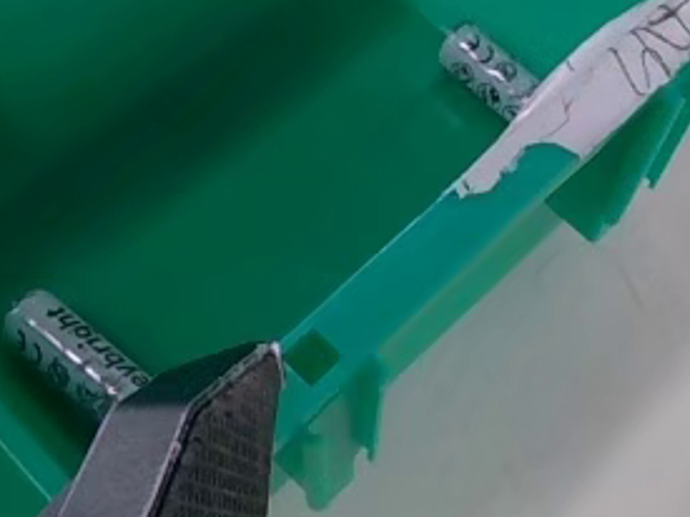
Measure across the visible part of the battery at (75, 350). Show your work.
Actual size ≈ 1.4 cm
Edge pixels: (51, 379), (93, 330)
Size in pixels = √((93 - 51)² + (379 - 330)²) = 65 px
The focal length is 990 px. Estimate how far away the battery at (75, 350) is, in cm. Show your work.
Distance from the camera = focal length × actual size / size in pixels = 990 × 1.4 / 65 = 21.3 cm
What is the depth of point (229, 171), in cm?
24.2
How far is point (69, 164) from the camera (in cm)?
23.8
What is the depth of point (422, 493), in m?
0.213
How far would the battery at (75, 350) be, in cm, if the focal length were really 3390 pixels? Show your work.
Distance from the camera = focal length × actual size / size in pixels = 3390 × 1.4 / 65 = 73.0 cm
